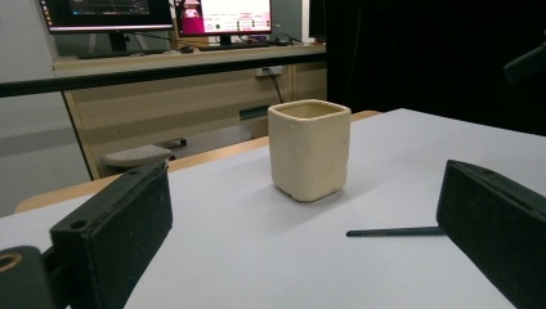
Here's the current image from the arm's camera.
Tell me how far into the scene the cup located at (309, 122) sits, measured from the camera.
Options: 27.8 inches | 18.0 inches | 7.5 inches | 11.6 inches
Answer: 11.6 inches
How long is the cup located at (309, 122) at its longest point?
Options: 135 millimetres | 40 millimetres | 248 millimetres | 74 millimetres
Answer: 135 millimetres
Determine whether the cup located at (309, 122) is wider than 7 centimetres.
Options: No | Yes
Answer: Yes
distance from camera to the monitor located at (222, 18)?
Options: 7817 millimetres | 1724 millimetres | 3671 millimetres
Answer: 1724 millimetres
